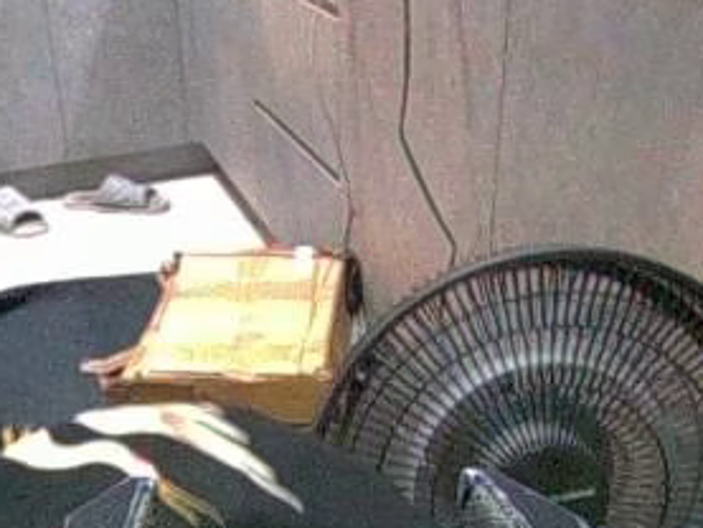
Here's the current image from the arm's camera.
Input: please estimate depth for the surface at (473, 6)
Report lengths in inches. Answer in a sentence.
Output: The camera's distance to the surface at (473, 6) comes out to 45.0 in.
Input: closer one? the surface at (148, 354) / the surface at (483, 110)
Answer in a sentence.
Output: For the surface at (148, 354) versus the surface at (483, 110), closer to the camera is the surface at (483, 110).
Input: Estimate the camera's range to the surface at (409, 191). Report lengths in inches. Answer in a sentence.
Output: From the lens, the surface at (409, 191) is about 53.1 in away.
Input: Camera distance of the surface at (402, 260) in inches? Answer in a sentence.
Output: In this image, the depth of the surface at (402, 260) is roughly 55.3 in.
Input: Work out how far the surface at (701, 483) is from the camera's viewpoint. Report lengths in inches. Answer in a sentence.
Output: The surface at (701, 483) has a depth from the camera of 28.4 in.
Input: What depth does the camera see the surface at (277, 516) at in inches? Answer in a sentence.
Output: The range from the camera to the surface at (277, 516) is 16.7 in.
